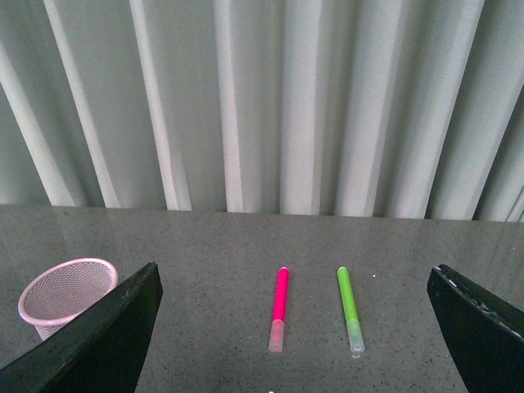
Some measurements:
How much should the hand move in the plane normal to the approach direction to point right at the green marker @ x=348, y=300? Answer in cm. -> Right: 10.5 centimeters and down: 26.1 centimeters.
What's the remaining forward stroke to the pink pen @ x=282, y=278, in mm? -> 274 millimeters.
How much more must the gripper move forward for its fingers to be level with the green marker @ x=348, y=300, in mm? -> 231 millimeters.
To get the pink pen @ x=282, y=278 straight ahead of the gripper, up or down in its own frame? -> Down.
